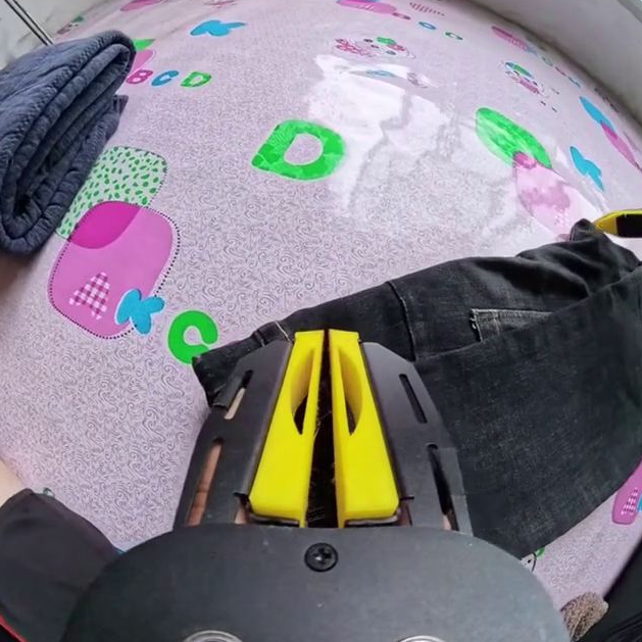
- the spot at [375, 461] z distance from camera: 6.9 cm.
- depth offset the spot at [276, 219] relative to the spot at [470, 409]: 5.0 cm.
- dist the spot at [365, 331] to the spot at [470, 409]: 7.8 cm.
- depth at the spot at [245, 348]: 14.1 cm.
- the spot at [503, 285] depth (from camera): 18.5 cm.
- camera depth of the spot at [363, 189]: 21.2 cm.
